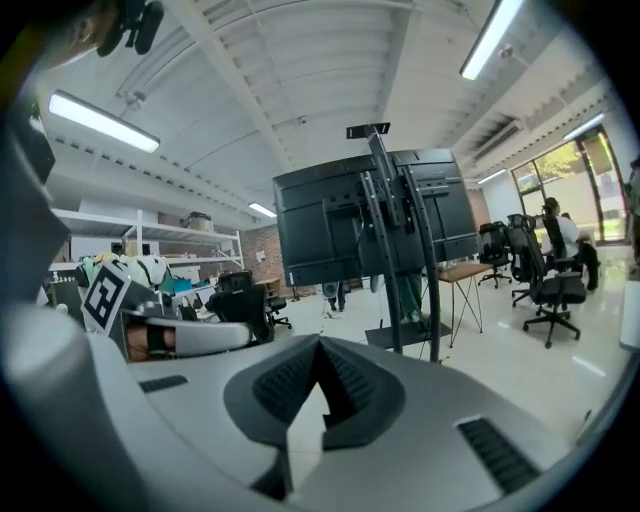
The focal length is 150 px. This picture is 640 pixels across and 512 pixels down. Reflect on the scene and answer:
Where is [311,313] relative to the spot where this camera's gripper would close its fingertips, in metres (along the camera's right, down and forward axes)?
(-0.155, 1.243, 3.002)

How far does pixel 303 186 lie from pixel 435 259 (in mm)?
783

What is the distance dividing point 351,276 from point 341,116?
215.0 centimetres

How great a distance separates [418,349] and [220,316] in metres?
2.027

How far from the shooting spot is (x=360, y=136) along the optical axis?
2.526ft

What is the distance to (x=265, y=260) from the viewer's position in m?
4.462

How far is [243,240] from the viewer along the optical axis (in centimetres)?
453.7

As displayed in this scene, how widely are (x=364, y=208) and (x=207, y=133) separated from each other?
215.9 cm

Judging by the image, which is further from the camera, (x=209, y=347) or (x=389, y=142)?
(x=389, y=142)

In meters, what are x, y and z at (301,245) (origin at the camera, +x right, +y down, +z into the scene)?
(-0.096, -0.041, 0.822)

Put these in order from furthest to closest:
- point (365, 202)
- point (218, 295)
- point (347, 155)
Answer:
point (347, 155) > point (218, 295) > point (365, 202)

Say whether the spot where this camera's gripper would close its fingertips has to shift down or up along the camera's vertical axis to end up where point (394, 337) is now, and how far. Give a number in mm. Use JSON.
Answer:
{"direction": "down", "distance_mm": 350}

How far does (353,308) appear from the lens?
2958 millimetres

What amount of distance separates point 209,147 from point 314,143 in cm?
157.0

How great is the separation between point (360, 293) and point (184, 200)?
445.0cm

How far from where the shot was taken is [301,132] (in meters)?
1.820

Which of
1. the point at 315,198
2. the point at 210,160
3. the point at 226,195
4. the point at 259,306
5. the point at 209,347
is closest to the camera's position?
the point at 209,347

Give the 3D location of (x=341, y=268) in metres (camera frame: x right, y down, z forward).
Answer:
(0.113, 0.078, 0.758)

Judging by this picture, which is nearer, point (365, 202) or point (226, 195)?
point (365, 202)

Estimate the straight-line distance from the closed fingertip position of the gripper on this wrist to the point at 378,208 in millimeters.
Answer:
642

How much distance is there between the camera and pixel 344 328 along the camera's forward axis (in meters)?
2.247

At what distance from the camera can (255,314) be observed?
1341 millimetres

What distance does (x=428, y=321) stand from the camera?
0.721 m

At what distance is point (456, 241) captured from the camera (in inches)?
25.94

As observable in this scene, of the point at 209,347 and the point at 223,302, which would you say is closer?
the point at 209,347

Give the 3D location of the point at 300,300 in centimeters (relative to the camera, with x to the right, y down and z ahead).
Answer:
(-53.0, 135.5, 419.0)

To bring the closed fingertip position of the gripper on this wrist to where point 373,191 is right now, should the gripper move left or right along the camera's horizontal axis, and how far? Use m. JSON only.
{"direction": "right", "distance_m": 0.252}
